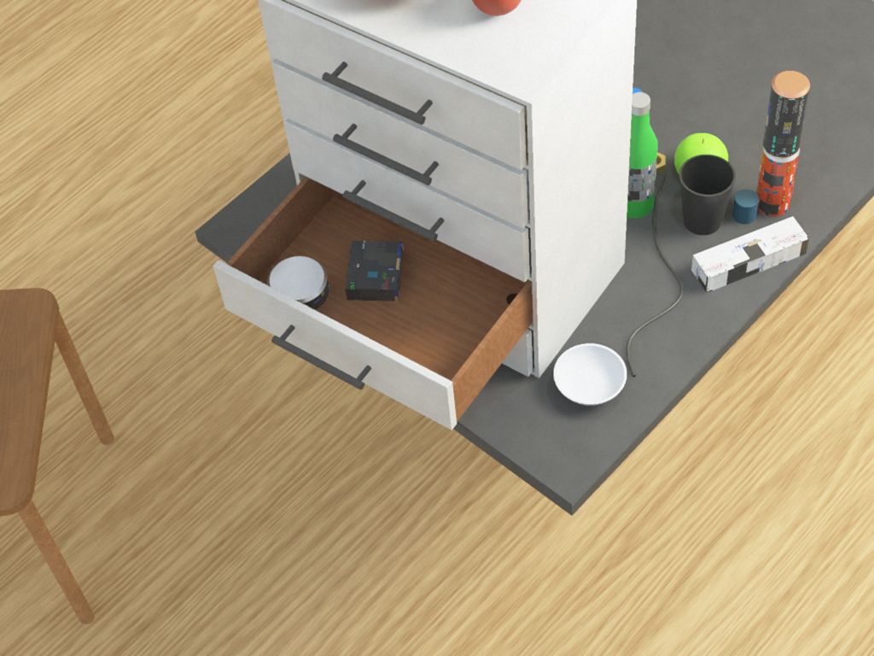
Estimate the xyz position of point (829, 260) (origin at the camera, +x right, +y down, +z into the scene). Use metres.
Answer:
(0.800, -0.138, 3.282)

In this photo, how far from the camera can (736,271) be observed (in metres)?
2.379

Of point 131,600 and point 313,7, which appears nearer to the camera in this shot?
point 313,7

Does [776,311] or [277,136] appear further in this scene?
[277,136]

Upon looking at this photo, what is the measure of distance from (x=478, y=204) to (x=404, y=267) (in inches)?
10.63

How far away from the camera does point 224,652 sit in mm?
2867

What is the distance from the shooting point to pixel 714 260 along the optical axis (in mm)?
2379

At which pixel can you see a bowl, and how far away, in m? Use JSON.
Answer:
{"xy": [590, 374], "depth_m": 2.317}

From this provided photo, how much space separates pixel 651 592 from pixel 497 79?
1.289 metres

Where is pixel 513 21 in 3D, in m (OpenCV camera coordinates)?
(0.092, -0.369, 1.943)

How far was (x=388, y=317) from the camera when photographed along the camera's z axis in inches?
88.70

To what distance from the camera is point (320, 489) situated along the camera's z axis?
3048 millimetres

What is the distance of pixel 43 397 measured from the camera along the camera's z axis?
2659mm

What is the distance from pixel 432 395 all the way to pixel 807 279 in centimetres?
139.6

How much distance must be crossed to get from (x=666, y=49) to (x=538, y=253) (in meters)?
0.741

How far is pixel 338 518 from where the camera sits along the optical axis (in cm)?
300.9

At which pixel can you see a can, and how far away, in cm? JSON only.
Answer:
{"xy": [786, 114], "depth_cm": 227.9}

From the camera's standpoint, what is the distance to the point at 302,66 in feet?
6.775

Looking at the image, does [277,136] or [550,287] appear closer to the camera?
[550,287]
